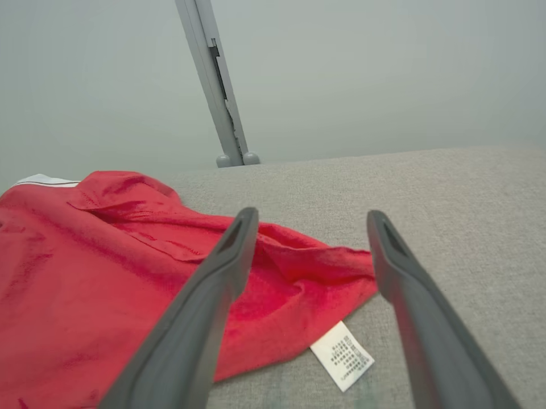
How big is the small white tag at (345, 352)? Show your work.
Real size ~ 2.4 cm
Edge pixels: (326, 369), (358, 343)
Apparent size = sqrt((358 - 326)**2 + (369 - 343)**2) = 41 px
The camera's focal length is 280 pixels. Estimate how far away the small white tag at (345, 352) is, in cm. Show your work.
Distance from the camera = focal length * real size / apparent size = 280 * 2.4 / 41 = 16.4 cm
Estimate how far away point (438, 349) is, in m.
0.062
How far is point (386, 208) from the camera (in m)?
0.274
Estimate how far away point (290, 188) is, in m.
0.324
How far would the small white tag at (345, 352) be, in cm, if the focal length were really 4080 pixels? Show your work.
Distance from the camera = focal length * real size / apparent size = 4080 * 2.4 / 41 = 238.8 cm
